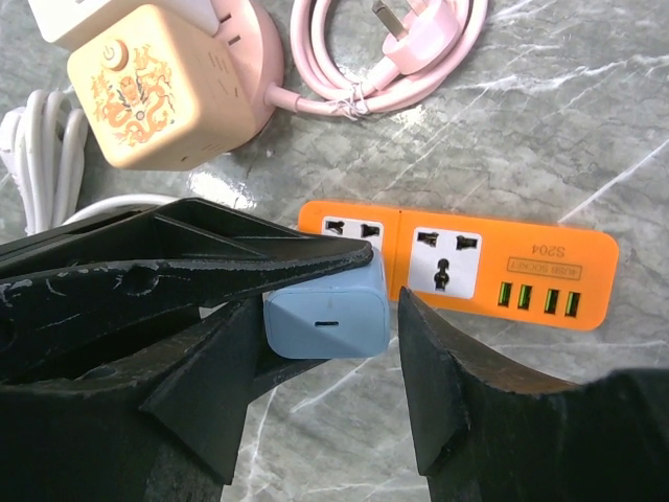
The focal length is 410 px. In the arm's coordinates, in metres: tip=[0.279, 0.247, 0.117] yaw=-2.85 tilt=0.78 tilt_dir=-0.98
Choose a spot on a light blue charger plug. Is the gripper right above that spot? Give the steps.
Light blue charger plug: at (332, 316)
Going straight down, the gripper lands at: (327, 299)
Gap right in the image ≈ 0.005 m
Gap up in the image ≈ -0.003 m
Image right, in the arm's axes = (cos(yaw), sin(yaw)) = (cos(-2.85), sin(-2.85)) = (-0.958, -0.287)
Image up, in the arm's axes = (-sin(yaw), cos(yaw)) = (0.287, -0.958)
Move = gap right · image right + gap up · image up = 0.005 · (-0.958, -0.287) + (-0.003) · (0.287, -0.958) = (-0.006, 0.001) m
New position = tip + move = (0.279, 0.247) + (-0.006, 0.001) = (0.273, 0.248) m
Length of the move = √((-0.006)² + 0.001²) = 0.006 m
Lined up (within 0.02 m)? 0.006 < 0.02, so yes
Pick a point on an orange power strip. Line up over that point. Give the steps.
Orange power strip: at (528, 272)
Going straight down, the gripper lands at: (327, 299)
Gap right in the image ≈ 0.077 m
Gap up in the image ≈ -0.001 m
Image right, in the arm's axes = (cos(yaw), sin(yaw)) = (cos(-2.85), sin(-2.85)) = (-0.958, -0.287)
Image up, in the arm's axes = (-sin(yaw), cos(yaw)) = (0.287, -0.958)
Move = gap right · image right + gap up · image up = 0.077 · (-0.958, -0.287) + (-0.001) · (0.287, -0.958) = (-0.074, -0.021) m
New position = tip + move = (0.279, 0.247) + (-0.074, -0.021) = (0.205, 0.226) m
Length of the move = √((-0.074)² + (-0.021)²) = 0.077 m
Already lined up (within 0.02 m)? 0.077 ≥ 0.02, so no
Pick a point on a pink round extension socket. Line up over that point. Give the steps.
Pink round extension socket: at (249, 33)
Going straight down, the gripper lands at: (327, 299)
Gap right in the image ≈ -0.069 m
Gap up in the image ≈ 0.122 m
Image right, in the arm's axes = (cos(yaw), sin(yaw)) = (cos(-2.85), sin(-2.85)) = (-0.958, -0.287)
Image up, in the arm's axes = (-sin(yaw), cos(yaw)) = (0.287, -0.958)
Move = gap right · image right + gap up · image up = -0.069 · (-0.958, -0.287) + 0.122 · (0.287, -0.958) = (0.101, -0.097) m
New position = tip + move = (0.279, 0.247) + (0.101, -0.097) = (0.380, 0.150) m
Length of the move = √(0.101² + (-0.097)²) = 0.140 m
Already lined up (within 0.02 m)? 0.140 ≥ 0.02, so no
